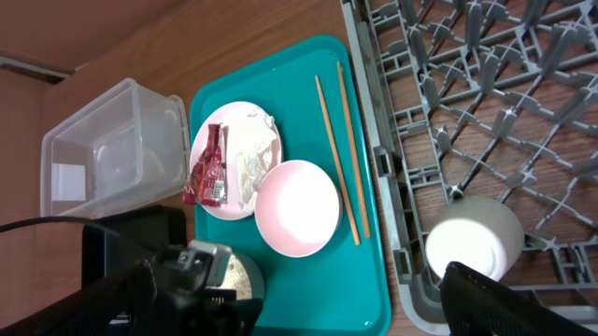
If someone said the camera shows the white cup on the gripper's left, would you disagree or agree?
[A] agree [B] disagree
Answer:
B
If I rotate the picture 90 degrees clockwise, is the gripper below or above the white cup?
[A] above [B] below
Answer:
A
